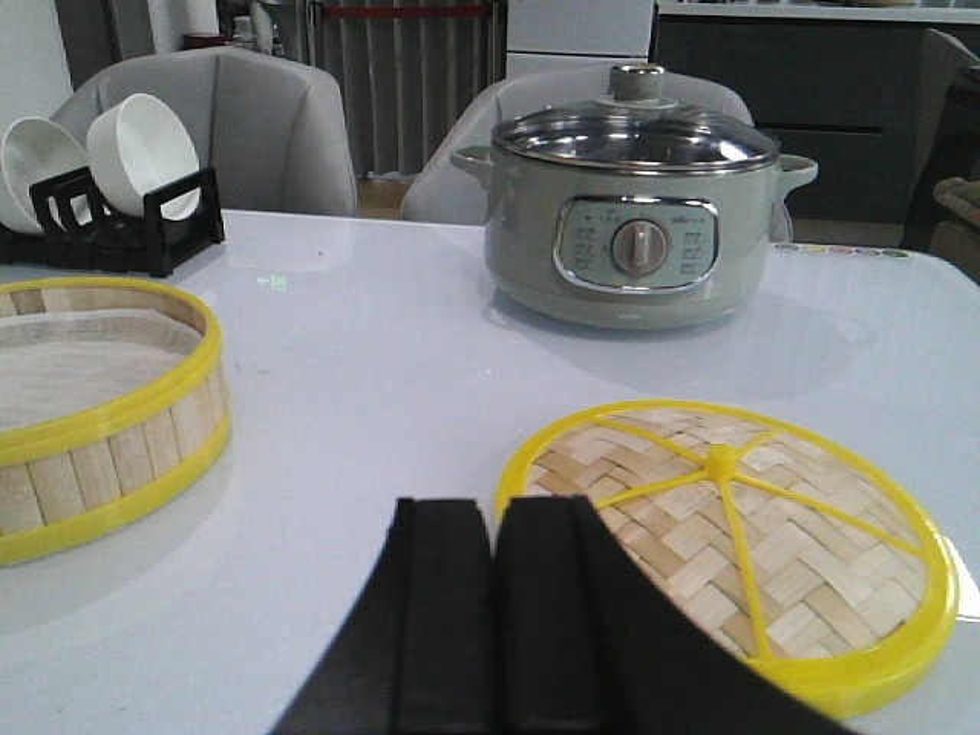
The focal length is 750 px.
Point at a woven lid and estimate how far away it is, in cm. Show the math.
Location: (777, 536)
Opposite edges: (573, 415), (941, 648)
Span in pixels = sqrt((941 - 573)^2 + (648 - 415)^2) = 436 px
True span ≈ 21.6 cm
Distance from the camera = focal length * true span / span in pixels = 750 * 21.6 / 436 = 37.2 cm
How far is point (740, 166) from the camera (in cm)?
56.0
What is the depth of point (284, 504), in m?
0.413
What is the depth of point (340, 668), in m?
0.077
